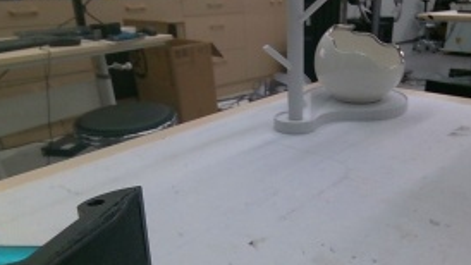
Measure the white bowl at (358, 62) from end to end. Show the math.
Physical size ~ 12.6 cm
Edges: (317, 50), (396, 85)
Size in pixels = sqrt((396 - 317)**2 + (85 - 50)**2) = 86 px
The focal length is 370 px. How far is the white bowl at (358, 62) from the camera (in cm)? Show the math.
Distance = focal length * physical size / size in pixels = 370 * 12.6 / 86 = 54.2 cm
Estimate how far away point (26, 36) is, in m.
1.375
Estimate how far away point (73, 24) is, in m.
2.115
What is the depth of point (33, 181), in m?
0.373
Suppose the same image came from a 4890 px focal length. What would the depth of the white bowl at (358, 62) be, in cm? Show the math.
Distance = focal length * physical size / size in pixels = 4890 * 12.6 / 86 = 716.4 cm
